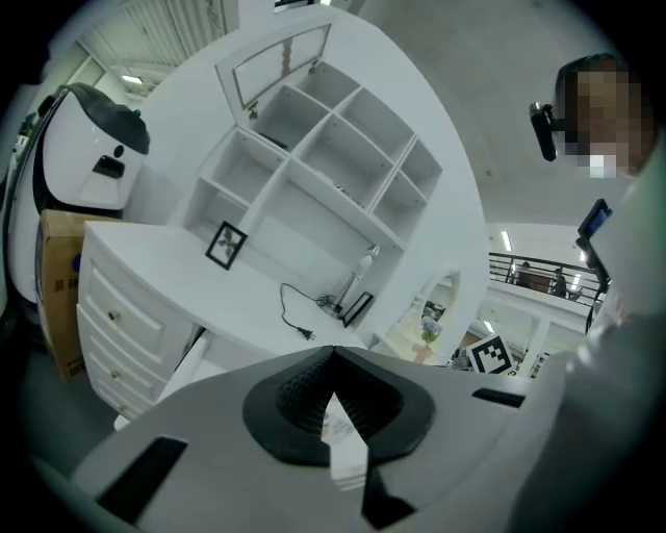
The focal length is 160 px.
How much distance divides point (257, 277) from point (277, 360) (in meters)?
0.667

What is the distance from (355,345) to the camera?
596mm

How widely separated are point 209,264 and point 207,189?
0.377 metres

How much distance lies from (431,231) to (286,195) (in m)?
1.091

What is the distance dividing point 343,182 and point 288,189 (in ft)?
1.030

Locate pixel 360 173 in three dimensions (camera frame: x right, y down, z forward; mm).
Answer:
(177, -566, 846)

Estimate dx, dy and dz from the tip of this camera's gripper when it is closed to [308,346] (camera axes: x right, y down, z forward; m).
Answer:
(-0.068, 0.158, 0.287)

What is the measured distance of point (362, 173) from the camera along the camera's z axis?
33.42 inches

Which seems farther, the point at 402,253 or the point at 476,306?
the point at 476,306

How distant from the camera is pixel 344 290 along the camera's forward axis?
2.705ft

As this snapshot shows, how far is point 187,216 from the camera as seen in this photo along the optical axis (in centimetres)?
51.7

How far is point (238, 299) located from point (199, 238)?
44.8 cm

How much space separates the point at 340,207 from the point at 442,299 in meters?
1.372

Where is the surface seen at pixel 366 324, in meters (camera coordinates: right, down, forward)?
(0.259, 0.406, 1.083)

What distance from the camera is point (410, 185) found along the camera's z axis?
0.724m

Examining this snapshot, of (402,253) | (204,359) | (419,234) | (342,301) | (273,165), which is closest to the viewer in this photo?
(204,359)

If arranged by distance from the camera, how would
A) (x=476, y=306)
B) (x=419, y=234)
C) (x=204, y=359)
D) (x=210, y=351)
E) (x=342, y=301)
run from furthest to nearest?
(x=476, y=306) → (x=419, y=234) → (x=342, y=301) → (x=210, y=351) → (x=204, y=359)

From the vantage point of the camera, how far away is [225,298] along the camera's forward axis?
35.7 centimetres

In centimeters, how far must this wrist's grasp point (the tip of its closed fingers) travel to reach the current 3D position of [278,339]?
29.3

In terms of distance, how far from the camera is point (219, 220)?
68.9 cm

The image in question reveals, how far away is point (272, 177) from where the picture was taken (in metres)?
0.541

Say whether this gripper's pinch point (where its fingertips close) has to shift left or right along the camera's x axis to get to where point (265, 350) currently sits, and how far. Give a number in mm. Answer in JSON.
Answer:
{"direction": "left", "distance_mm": 139}

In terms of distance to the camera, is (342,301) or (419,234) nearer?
(342,301)

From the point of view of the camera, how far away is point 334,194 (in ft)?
2.131

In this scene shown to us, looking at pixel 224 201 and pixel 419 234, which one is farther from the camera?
pixel 419 234

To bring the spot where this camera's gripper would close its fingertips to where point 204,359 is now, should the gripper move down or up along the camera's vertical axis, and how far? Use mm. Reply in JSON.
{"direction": "down", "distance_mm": 156}

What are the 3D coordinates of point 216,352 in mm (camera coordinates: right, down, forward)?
(-279, 207, 308)
